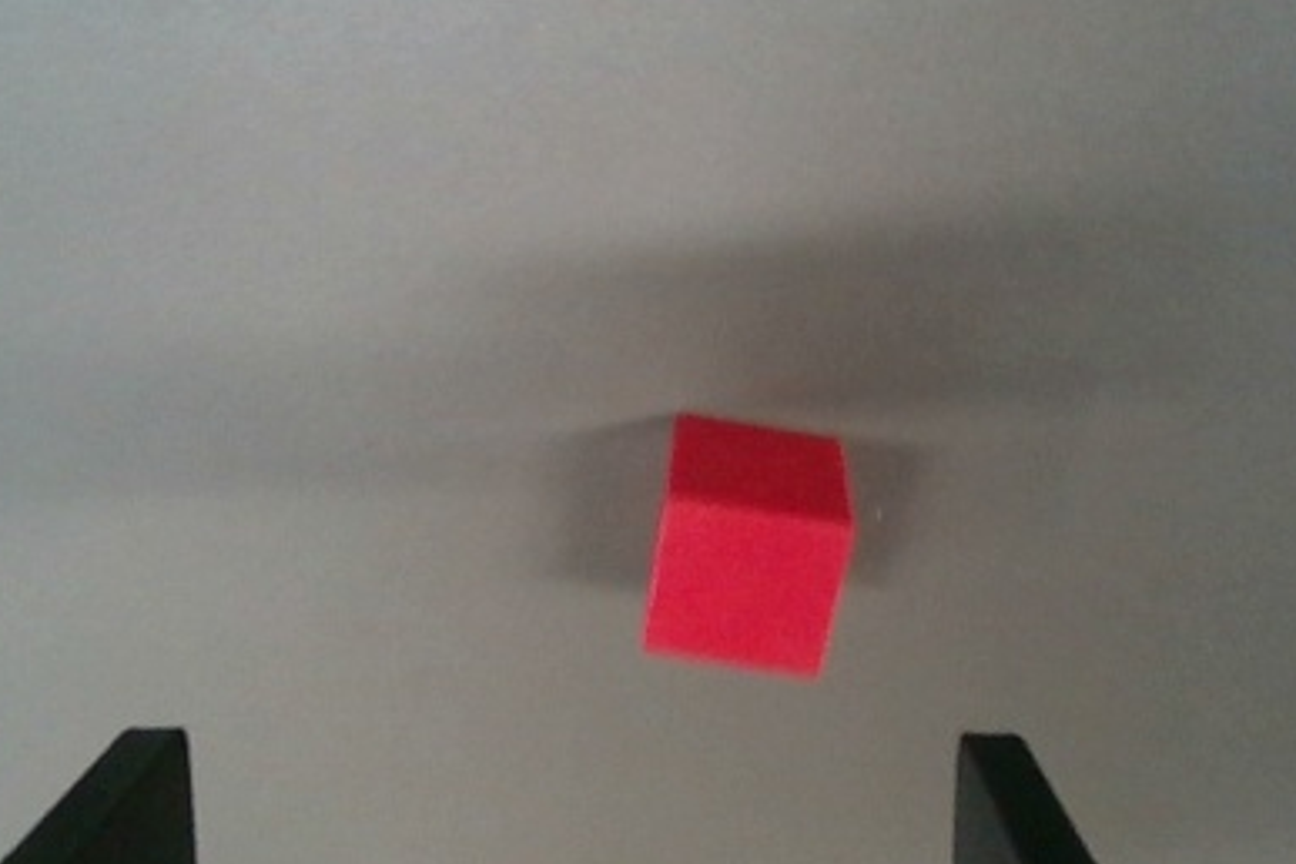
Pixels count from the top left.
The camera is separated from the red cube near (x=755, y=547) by 23.0 cm.
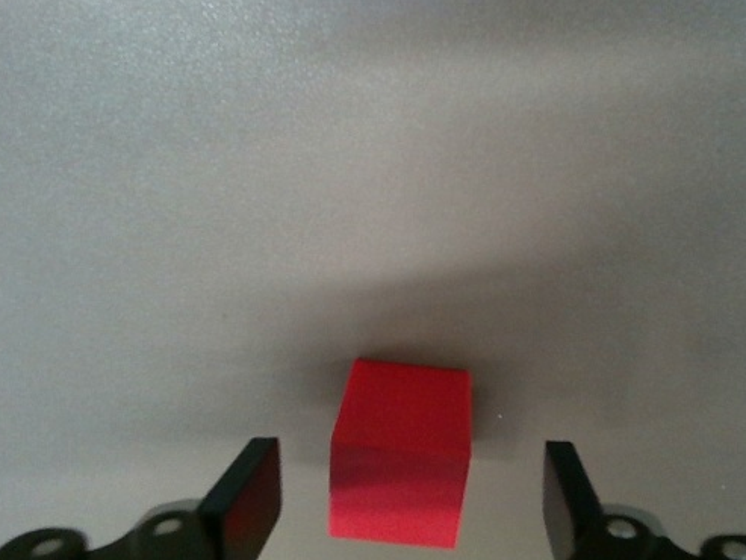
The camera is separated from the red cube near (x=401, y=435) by 14.6 cm.
